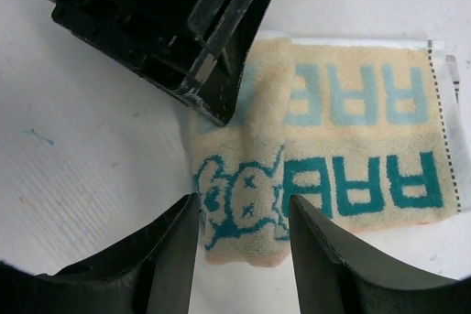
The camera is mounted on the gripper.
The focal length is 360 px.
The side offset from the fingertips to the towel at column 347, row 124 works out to 6.7 centimetres to the right.
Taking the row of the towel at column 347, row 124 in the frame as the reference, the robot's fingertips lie below it.
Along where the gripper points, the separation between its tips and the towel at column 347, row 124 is 8.6 centimetres.
